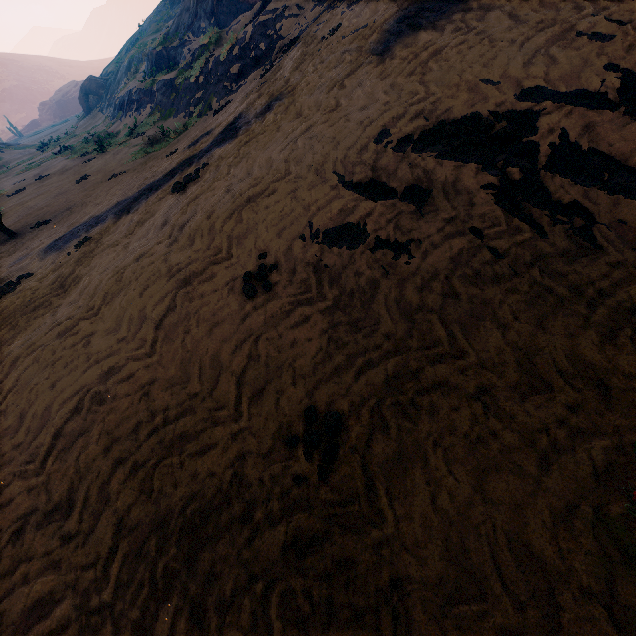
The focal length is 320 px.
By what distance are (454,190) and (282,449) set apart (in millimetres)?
3108

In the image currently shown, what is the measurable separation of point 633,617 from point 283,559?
1.81 metres

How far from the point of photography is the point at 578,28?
3.56 metres

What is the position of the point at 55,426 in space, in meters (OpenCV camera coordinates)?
(-2.71, 1.12, 3.28)

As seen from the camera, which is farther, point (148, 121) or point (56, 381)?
point (148, 121)

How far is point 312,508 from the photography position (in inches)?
86.7

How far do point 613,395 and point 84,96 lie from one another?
4841cm

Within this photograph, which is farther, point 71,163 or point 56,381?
point 71,163

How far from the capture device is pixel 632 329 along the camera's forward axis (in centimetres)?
240

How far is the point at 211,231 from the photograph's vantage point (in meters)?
4.39

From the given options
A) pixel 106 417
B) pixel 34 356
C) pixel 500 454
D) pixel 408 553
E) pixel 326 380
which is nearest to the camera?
pixel 408 553

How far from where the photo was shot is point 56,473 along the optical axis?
2.94 metres

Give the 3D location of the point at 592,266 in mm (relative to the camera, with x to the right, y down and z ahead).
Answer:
(2358, -439, 2729)

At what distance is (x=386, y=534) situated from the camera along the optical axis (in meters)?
1.97

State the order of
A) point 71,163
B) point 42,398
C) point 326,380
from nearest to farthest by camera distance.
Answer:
point 326,380, point 42,398, point 71,163

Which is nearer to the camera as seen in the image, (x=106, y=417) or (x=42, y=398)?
(x=106, y=417)

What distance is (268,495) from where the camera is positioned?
92.1 inches

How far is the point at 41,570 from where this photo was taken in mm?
2430

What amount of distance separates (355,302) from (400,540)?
1.96 metres

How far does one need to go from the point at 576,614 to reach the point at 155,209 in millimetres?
6979

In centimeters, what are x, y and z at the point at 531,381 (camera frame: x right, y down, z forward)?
(159, 47, 238)

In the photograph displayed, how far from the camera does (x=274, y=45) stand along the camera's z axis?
1077 cm

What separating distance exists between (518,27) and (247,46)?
11.8 metres
